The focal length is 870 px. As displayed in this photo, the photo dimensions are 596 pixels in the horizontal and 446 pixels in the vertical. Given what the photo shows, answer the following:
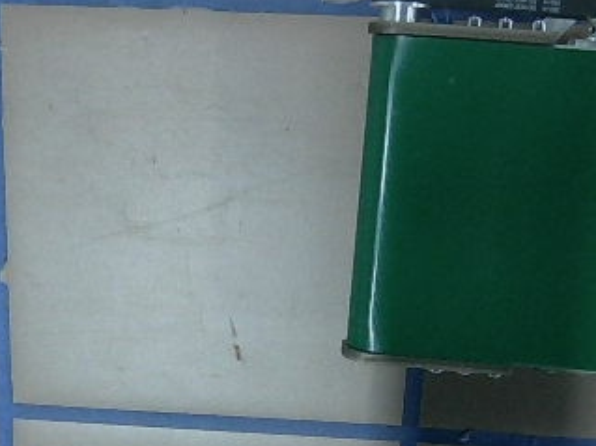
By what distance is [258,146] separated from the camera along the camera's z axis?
18.68 inches

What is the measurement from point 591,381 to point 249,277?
0.665 ft

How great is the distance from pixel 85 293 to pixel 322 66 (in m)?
0.186

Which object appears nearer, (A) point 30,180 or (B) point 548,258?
(B) point 548,258

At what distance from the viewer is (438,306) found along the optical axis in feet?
1.340

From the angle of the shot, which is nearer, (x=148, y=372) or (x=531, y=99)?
(x=531, y=99)

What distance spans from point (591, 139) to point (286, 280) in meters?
0.181

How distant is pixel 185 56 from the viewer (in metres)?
0.468

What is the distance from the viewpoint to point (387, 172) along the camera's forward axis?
0.402 metres

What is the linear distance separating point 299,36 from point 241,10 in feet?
0.109

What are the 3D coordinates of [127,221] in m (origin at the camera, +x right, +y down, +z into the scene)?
(-0.095, -0.001, 0.485)

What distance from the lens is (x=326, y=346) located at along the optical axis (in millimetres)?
493

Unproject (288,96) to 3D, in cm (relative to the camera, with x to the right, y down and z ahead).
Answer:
(-0.5, -6.8, 46.9)

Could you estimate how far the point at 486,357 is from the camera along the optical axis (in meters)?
0.410

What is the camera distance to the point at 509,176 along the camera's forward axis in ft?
1.311

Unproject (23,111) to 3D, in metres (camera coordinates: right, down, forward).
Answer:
(-0.150, -0.061, 0.477)

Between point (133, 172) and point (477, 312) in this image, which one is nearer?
point (477, 312)

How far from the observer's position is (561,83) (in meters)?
0.391

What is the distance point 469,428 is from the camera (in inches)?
19.61

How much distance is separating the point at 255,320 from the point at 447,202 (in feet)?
0.475

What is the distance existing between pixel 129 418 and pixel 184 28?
0.227m
